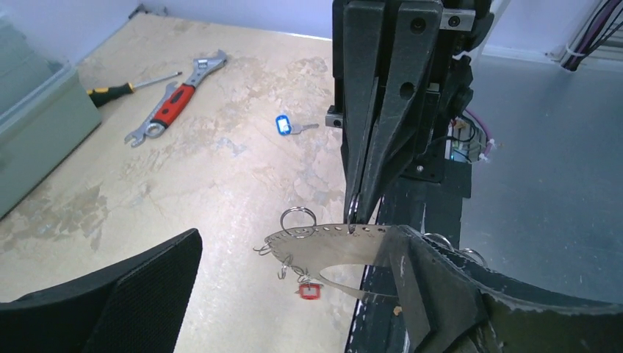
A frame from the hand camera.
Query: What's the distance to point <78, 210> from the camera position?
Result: 47.6 cm.
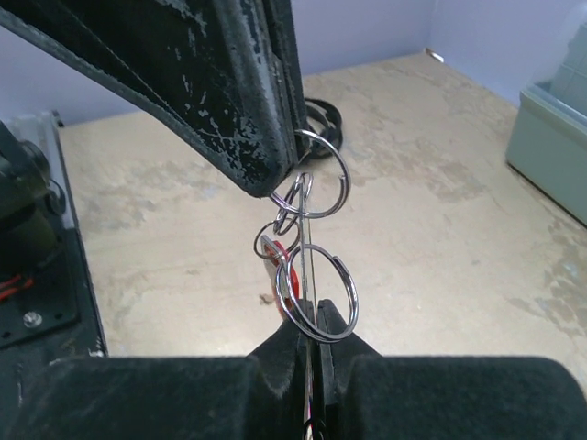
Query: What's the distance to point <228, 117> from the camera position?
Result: 7.9 cm.
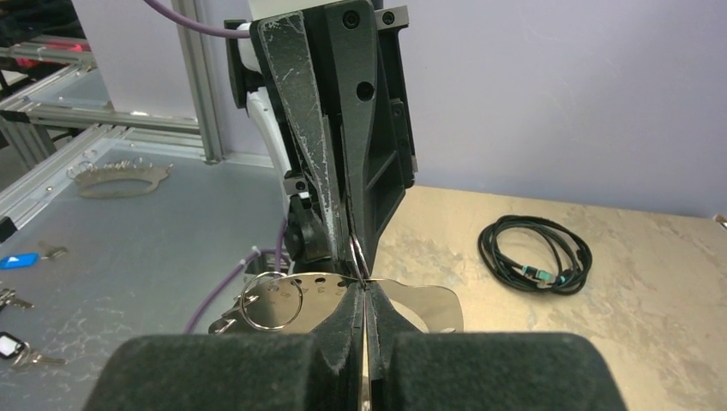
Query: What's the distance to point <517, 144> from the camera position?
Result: 69.4 cm.
